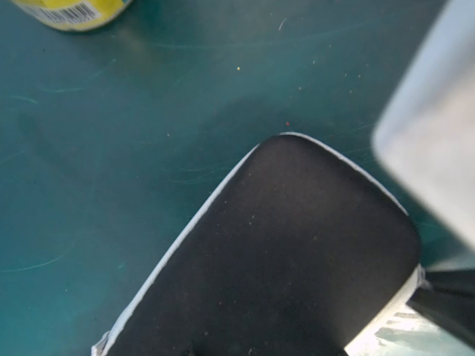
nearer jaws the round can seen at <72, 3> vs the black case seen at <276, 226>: black case
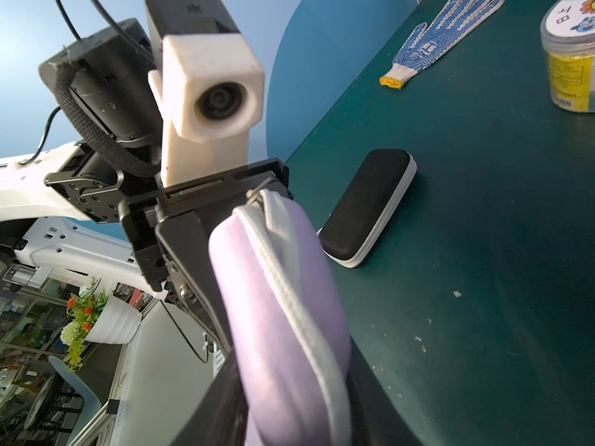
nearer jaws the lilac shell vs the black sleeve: lilac shell
